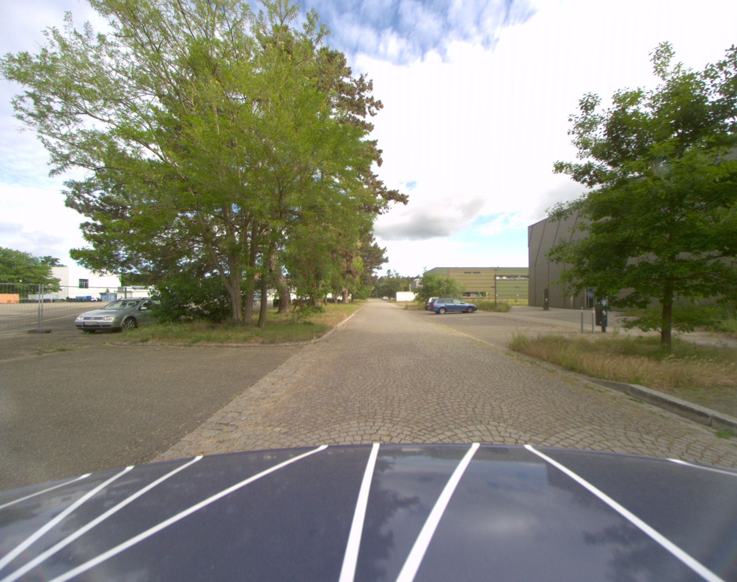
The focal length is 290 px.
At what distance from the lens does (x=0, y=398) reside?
196 inches

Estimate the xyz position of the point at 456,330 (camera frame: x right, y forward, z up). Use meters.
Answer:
(4.57, 15.11, -2.09)

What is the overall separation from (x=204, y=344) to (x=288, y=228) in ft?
15.0

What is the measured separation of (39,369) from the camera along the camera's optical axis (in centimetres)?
710

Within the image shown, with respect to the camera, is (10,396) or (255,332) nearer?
(10,396)

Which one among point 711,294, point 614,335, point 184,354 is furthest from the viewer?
point 614,335

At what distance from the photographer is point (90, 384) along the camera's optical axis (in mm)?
5775

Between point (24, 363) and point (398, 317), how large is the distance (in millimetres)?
19173

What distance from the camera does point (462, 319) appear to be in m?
21.3

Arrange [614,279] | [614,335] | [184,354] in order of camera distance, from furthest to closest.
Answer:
[614,335] > [184,354] > [614,279]

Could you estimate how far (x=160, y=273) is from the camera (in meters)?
17.2

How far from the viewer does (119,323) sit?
1221 cm

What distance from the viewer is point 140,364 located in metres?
7.55

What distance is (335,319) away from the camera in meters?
18.3

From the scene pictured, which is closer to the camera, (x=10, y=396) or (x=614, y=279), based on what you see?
(x=10, y=396)

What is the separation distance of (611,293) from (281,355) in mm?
8619

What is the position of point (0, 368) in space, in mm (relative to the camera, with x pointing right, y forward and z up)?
(-8950, 7415, -1889)

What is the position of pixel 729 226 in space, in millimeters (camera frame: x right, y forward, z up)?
(5850, 4625, 1033)

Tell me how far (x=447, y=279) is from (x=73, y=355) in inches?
2843

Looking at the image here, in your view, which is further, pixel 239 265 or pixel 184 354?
pixel 239 265

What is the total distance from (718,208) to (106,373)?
13333mm

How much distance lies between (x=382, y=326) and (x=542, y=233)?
26914 mm

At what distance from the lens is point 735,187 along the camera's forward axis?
5.74m
